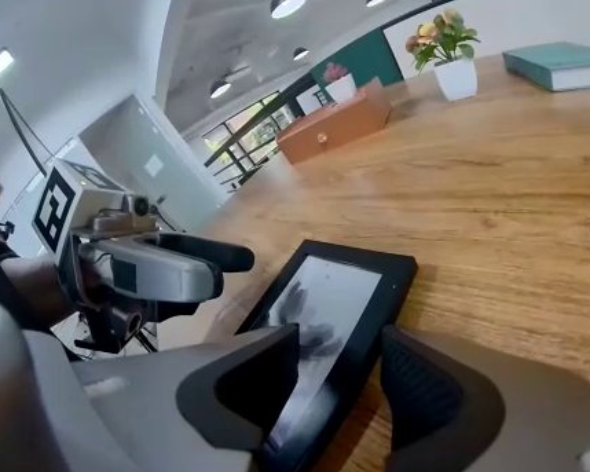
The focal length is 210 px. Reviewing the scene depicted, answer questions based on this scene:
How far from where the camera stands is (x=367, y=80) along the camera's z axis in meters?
0.697

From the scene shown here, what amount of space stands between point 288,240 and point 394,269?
0.503 ft

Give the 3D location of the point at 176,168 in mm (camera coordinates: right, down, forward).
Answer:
(-1674, -904, 2748)

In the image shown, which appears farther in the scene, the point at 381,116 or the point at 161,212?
the point at 161,212

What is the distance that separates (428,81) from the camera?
0.400m

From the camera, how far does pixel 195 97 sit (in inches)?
168.48

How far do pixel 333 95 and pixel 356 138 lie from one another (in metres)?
0.112

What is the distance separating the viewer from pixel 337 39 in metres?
4.174

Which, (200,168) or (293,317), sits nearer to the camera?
(293,317)

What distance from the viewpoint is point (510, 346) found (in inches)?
2.26

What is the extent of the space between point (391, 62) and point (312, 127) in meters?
0.550

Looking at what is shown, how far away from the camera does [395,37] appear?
0.473m

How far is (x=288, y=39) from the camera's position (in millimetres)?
4212

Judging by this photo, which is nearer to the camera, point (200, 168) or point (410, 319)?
point (410, 319)

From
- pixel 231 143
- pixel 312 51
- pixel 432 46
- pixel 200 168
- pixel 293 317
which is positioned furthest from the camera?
pixel 312 51

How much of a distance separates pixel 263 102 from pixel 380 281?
636.4 cm

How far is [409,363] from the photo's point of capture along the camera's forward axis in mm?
66

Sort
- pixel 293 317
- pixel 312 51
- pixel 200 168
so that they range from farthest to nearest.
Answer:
pixel 312 51
pixel 200 168
pixel 293 317

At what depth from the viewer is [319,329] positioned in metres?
0.129

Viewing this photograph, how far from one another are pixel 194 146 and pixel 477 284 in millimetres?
5806

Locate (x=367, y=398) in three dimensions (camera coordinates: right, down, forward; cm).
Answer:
(3.4, 8.7, 9.0)

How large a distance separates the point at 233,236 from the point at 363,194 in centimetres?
26.6

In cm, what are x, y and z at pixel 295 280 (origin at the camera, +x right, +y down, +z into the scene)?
(-0.1, 3.8, 17.9)
